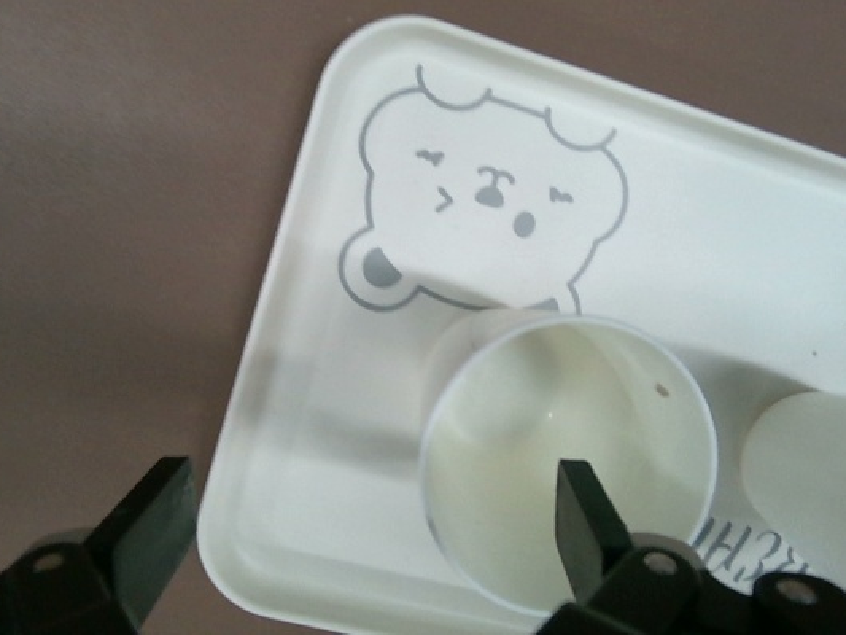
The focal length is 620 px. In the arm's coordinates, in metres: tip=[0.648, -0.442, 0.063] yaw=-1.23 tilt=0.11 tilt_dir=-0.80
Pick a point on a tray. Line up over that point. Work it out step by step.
Tray: pixel (477, 172)
Where the gripper would land: (369, 421)
Offset right in the image ≈ 0.042 m
Offset up in the image ≈ 0.090 m
Image right, in the arm's axes = (cos(yaw), sin(yaw)) = (cos(-1.23), sin(-1.23)) = (0.334, -0.942)
Image up, in the arm's axes = (-sin(yaw), cos(yaw)) = (0.942, 0.334)
Move = offset right · image right + offset up · image up = 0.042 · (0.334, -0.942) + 0.090 · (0.942, 0.334) = (0.099, -0.010) m
Goal = tip + move = (0.648, -0.442) + (0.099, -0.010) = (0.747, -0.452) m
Length of the move = √(0.099² + (-0.010)²) = 0.100 m
Lined up before moving (within 0.02 m)? 0.100 ≥ 0.02, so no
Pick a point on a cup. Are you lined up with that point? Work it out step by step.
Cup: pixel (541, 389)
Where the gripper would land: (369, 421)
Offset right in the image ≈ 0.066 m
Offset up in the image ≈ 0.009 m
Image right, in the arm's axes = (cos(yaw), sin(yaw)) = (cos(-1.23), sin(-1.23)) = (0.334, -0.942)
Image up, in the arm's axes = (-sin(yaw), cos(yaw)) = (0.942, 0.334)
Move = offset right · image right + offset up · image up = 0.066 · (0.334, -0.942) + 0.009 · (0.942, 0.334) = (0.031, -0.059) m
Goal = tip + move = (0.648, -0.442) + (0.031, -0.059) = (0.679, -0.501) m
Length of the move = √(0.031² + (-0.059)²) = 0.067 m
Lined up (within 0.02 m)? 0.067 ≥ 0.02, so no
